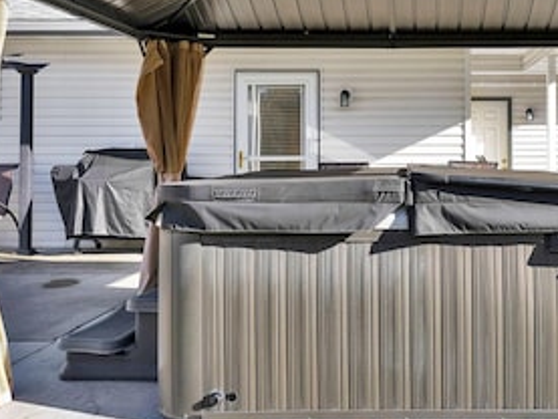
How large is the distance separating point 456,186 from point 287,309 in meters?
0.90

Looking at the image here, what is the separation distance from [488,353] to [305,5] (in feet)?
11.9

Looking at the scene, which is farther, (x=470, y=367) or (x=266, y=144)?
(x=266, y=144)

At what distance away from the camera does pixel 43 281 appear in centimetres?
727

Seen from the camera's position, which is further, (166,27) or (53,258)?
(53,258)

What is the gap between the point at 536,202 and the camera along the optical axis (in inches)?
116

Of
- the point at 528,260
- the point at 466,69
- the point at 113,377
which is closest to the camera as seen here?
the point at 528,260

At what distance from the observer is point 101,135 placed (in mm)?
8983

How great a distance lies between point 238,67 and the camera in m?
8.61

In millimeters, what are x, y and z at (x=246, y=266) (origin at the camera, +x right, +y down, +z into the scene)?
(-124, 242, 3180)

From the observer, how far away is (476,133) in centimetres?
1139

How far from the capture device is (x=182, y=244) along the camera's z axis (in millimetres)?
3213

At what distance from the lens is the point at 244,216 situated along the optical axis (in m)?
3.14

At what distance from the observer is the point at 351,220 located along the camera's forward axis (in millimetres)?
3079

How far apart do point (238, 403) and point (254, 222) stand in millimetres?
790

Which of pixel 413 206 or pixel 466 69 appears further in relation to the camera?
pixel 466 69

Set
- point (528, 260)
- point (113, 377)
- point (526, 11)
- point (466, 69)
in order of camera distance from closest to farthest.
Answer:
point (528, 260) < point (113, 377) < point (526, 11) < point (466, 69)

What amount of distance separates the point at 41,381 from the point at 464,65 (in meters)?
5.67

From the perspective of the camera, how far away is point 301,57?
841 centimetres

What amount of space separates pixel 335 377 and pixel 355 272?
0.46m

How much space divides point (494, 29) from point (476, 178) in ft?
11.9

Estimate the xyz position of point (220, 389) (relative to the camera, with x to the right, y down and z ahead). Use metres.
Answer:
(-0.23, 0.77, 3.24)

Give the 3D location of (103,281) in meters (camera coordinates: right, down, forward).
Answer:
(-1.59, 0.65, 7.19)
